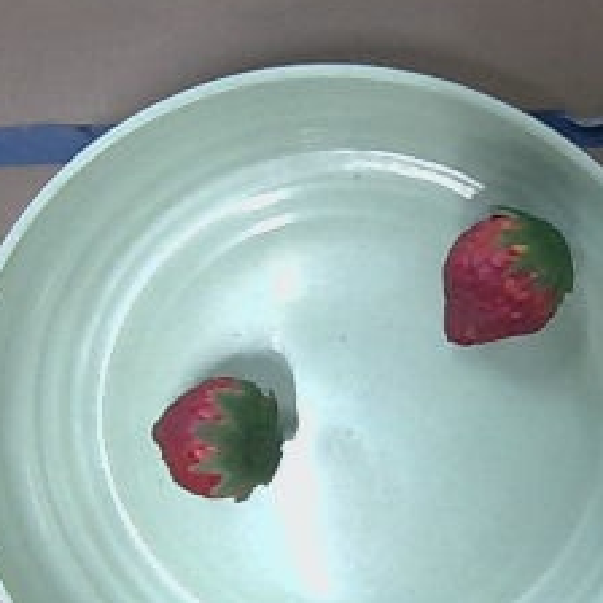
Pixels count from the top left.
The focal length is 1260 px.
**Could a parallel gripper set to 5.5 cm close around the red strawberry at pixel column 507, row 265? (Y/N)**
Y

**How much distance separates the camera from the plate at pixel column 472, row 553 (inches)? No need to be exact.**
14 in

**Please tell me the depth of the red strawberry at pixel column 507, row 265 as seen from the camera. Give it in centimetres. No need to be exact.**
30 cm

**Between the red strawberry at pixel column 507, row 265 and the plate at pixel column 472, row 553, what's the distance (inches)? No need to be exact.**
4 in

